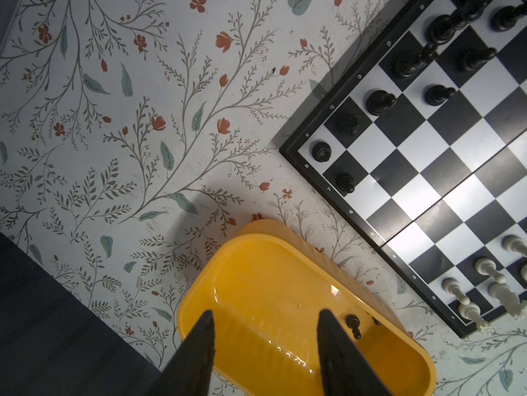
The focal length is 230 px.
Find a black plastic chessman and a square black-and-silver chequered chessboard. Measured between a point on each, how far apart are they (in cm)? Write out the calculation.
Black plastic chessman: at (381, 100), depth ≈ 18.7 cm
Square black-and-silver chequered chessboard: at (471, 168), depth ≈ 20.7 cm
Gap across the image ≈ 10.5 cm
Depth gap = 20.7 − 18.7 = 2.0 cm
Straight-line distance = √(gap across the image² + depth gap²) = √(10.5² + 2.0²) = 10.7 cm
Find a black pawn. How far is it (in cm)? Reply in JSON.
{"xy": [439, 93], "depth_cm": 18.5}
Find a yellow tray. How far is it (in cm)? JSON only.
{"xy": [266, 285], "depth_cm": 28.2}
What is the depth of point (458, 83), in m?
0.192
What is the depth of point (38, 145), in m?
0.279
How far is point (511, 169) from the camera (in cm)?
20.3
